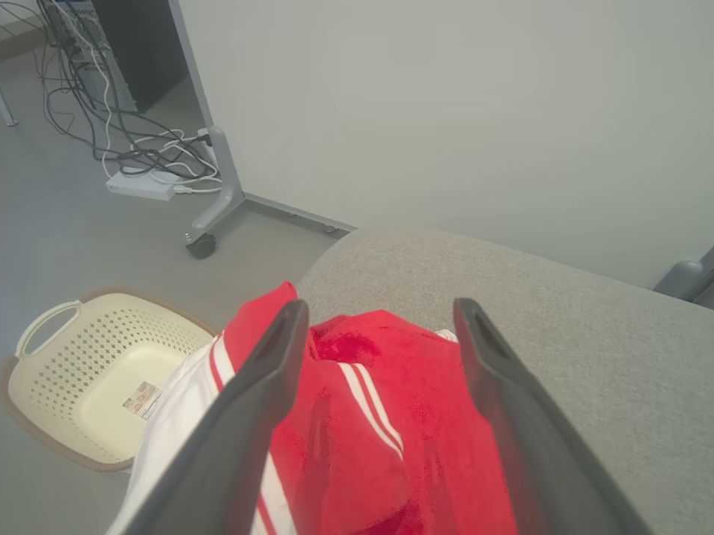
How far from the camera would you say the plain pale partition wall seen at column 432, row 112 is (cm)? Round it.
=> about 57 cm
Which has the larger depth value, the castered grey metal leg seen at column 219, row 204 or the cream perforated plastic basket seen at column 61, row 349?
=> the castered grey metal leg
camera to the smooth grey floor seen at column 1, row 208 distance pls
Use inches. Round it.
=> about 39 in
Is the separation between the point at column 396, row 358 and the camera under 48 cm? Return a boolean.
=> true
